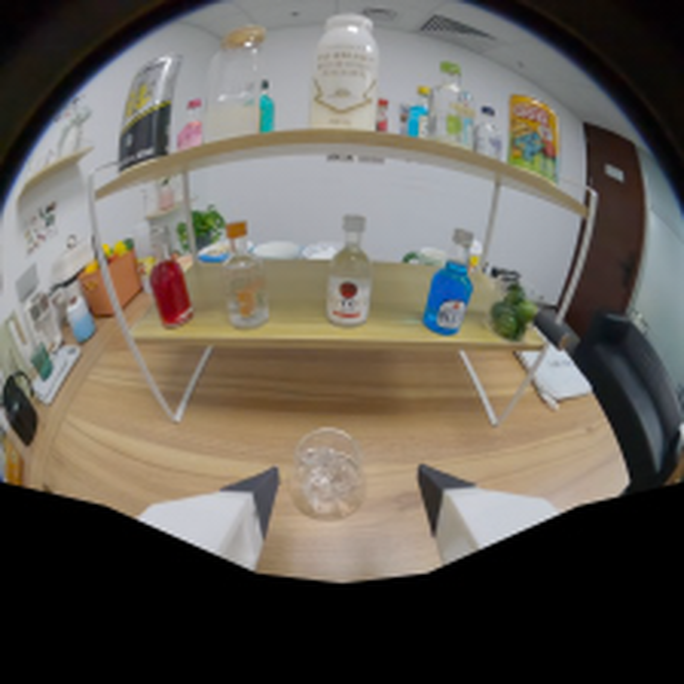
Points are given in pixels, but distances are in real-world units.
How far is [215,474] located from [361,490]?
7.02 inches

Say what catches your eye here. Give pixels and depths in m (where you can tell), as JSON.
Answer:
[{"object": "wooden table", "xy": [138, 435], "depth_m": 0.294}, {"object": "empty glass", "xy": [328, 471]}]

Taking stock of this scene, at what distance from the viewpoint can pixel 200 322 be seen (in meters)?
0.249

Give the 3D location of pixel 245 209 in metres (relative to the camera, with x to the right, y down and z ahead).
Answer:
(-0.739, -1.035, 1.767)

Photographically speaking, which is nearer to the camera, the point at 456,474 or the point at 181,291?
the point at 181,291

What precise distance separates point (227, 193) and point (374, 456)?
208.8cm

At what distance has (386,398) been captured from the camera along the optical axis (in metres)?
0.388

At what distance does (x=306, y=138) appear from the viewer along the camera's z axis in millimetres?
132

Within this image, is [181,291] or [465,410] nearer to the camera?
[181,291]

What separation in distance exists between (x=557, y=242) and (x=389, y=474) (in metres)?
2.915

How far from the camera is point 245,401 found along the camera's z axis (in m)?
0.369

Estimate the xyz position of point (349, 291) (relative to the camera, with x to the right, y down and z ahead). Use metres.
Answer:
(0.006, -0.044, 0.222)

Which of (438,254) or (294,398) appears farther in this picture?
(438,254)

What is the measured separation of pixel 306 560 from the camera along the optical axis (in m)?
0.204

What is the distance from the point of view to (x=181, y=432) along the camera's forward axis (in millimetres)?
314

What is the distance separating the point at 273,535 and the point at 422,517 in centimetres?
16.6

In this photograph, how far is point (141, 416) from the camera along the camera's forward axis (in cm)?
32.0

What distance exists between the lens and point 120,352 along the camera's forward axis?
0.430m
